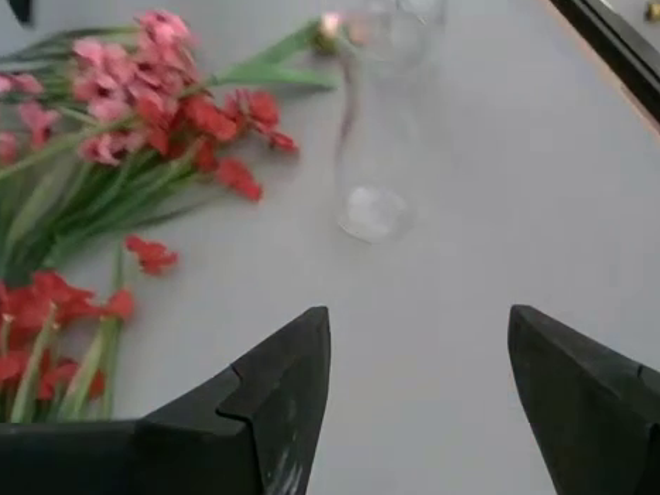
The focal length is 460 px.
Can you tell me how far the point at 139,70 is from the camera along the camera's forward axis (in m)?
0.338

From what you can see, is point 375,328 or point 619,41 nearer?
point 375,328

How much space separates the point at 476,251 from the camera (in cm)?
31.8

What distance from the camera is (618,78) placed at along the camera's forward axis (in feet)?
1.354

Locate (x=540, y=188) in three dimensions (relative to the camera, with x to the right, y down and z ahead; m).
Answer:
(0.166, -0.046, 0.345)

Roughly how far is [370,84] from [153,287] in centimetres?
25.2

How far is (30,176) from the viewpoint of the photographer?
325mm

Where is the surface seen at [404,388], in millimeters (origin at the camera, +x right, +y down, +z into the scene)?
(45, 84, 269)

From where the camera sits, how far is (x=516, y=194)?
344mm

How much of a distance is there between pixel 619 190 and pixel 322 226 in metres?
0.238

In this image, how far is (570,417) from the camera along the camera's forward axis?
0.243 feet

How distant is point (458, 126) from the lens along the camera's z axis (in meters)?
0.383

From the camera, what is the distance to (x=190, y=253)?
32.4 centimetres

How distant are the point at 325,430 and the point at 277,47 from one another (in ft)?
1.032

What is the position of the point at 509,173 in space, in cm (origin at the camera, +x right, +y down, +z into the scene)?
(14.4, -5.9, 35.5)

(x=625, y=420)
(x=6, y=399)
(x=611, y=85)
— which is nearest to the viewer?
(x=625, y=420)

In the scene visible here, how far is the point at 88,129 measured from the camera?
0.334 meters

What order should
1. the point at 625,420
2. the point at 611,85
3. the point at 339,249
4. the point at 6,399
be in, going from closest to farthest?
the point at 625,420, the point at 6,399, the point at 339,249, the point at 611,85

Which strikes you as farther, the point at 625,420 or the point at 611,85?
the point at 611,85

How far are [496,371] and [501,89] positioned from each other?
0.869ft

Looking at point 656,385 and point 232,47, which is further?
point 232,47

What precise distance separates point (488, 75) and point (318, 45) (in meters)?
0.161

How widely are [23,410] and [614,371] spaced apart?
0.279 meters
